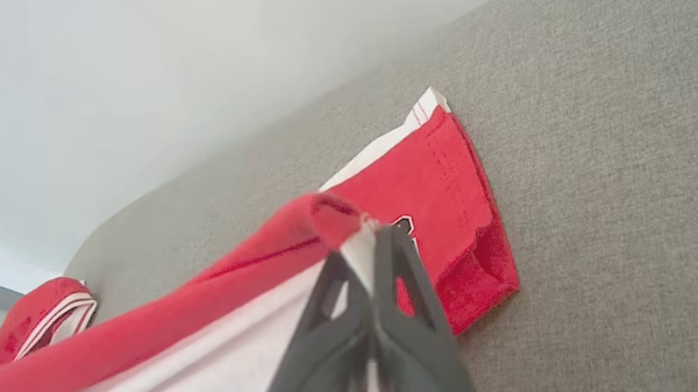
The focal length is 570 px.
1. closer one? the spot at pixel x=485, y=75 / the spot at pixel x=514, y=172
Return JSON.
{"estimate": "spot at pixel x=514, y=172"}
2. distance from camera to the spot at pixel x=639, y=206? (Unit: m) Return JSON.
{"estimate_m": 0.228}
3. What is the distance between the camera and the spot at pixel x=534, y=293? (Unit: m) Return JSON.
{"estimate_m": 0.242}
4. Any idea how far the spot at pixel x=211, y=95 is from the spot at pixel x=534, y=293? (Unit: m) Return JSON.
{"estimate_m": 0.516}
